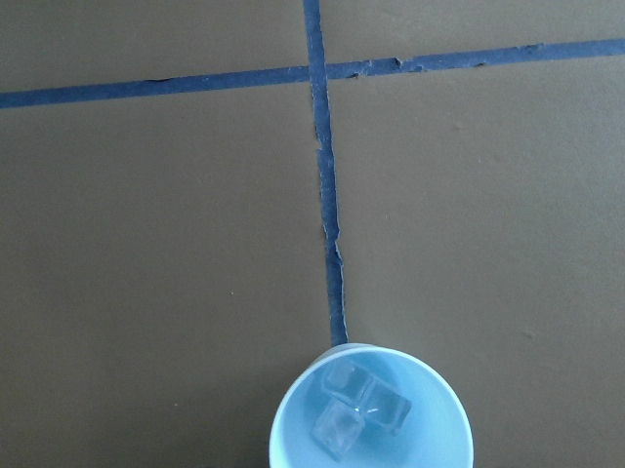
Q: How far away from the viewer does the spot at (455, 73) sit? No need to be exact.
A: 270 mm
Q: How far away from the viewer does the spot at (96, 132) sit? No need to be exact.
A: 270 mm
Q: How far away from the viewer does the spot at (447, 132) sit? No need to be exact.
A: 267 mm
